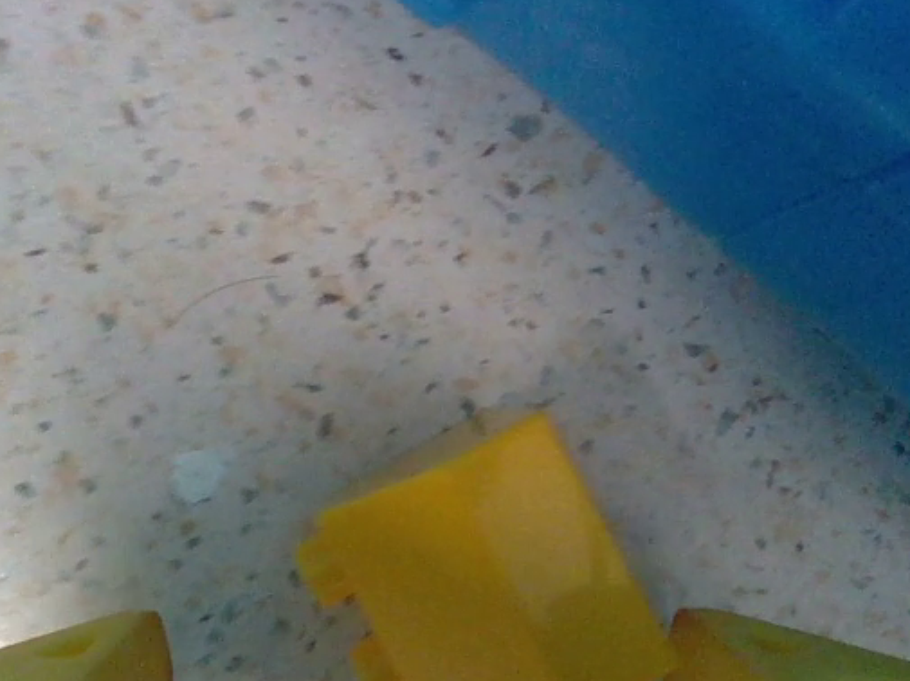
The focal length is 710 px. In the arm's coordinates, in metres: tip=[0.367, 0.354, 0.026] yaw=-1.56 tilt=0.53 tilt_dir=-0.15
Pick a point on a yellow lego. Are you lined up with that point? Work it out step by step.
Yellow lego: at (478, 557)
Spot straight below the gripper: (416, 647)
Error right in the picture ≈ 0.005 m
Error up in the picture ≈ 0.015 m
Picture right, in the arm's axes = (cos(yaw), sin(yaw)) = (cos(-1.56), sin(-1.56)) = (0.011, -1.000)
Picture up, in the arm's axes = (-sin(yaw), cos(yaw)) = (1.000, 0.011)
Move = error right * picture right + error up * picture up = 0.005 * (0.011, -1.000) + 0.015 * (1.000, 0.011) = (0.015, -0.005) m
Goal = tip + move = (0.367, 0.354) + (0.015, -0.005) = (0.382, 0.349) m
Length of the move = sqrt(0.015^2 + (-0.005)^2) = 0.016 m
Lined up (within 0.02 m)? 0.016 < 0.02, so yes
